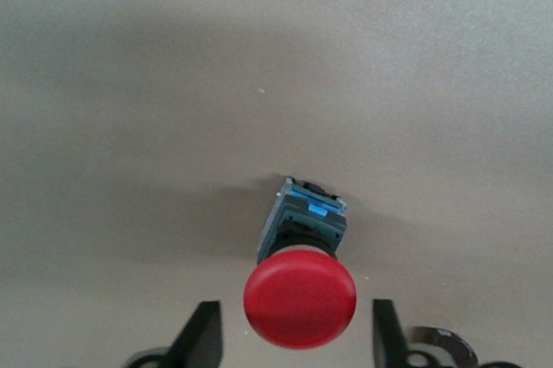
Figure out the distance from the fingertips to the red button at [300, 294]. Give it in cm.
roughly 2.3 cm
